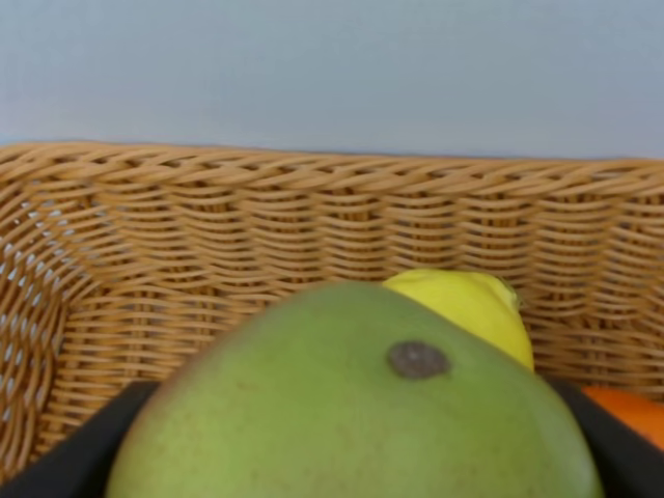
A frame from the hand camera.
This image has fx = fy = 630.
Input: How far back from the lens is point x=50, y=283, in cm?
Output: approx. 24.5 centimeters
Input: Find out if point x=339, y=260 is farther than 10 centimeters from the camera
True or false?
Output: true
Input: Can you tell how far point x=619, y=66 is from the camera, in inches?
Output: approx. 7.0 inches
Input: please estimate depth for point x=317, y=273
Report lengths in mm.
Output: approx. 231 millimeters
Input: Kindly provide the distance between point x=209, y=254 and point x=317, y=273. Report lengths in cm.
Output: approx. 4.1 centimeters
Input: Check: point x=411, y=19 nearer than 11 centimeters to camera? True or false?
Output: false
